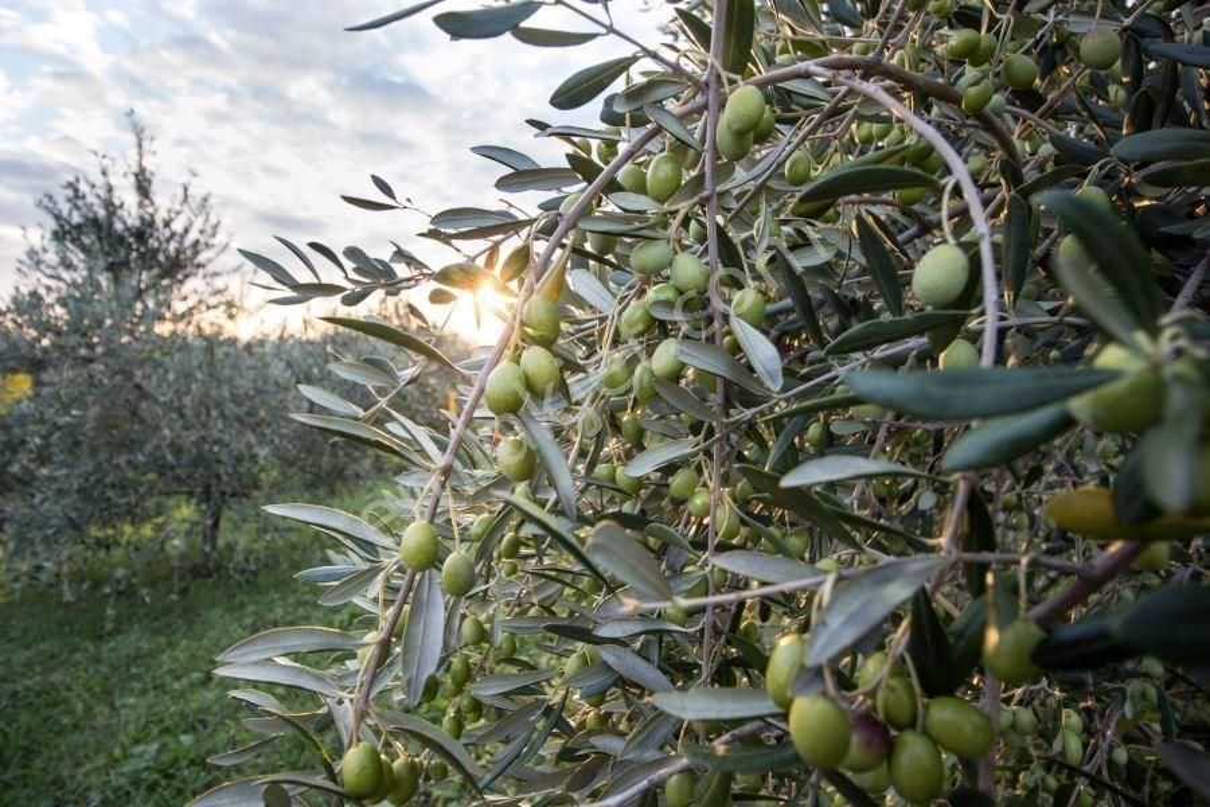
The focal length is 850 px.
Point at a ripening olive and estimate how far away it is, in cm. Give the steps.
Position in the image: (819, 731)
Edge pixels: (807, 696), (832, 767)
Span in pixels = √((832 - 807)² + (767 - 696)²) = 75 px
Physical span ≈ 2.3 cm
Depth = focal length × physical span / span in pixels = 850 × 2.3 / 75 = 26.1 cm
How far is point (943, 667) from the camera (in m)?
0.284
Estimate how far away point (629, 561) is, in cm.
30.2
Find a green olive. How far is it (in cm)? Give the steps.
Position in the image: (1121, 404)
Edge pixels: (1072, 416), (1163, 393)
Span in pixels = √((1163 - 1072)² + (416 - 393)²) = 94 px
Physical span ≈ 2.1 cm
Depth = focal length × physical span / span in pixels = 850 × 2.1 / 94 = 19.0 cm
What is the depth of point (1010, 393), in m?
0.223
